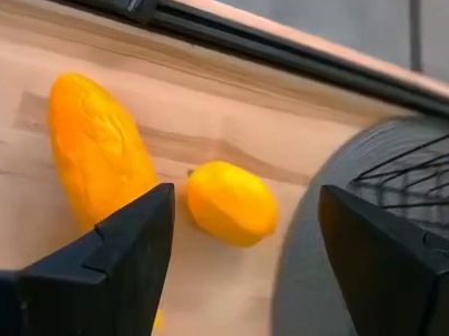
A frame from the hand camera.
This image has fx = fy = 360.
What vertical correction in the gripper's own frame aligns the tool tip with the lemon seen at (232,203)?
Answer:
down by 5.9 centimeters
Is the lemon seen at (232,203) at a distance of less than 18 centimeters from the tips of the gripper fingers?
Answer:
yes
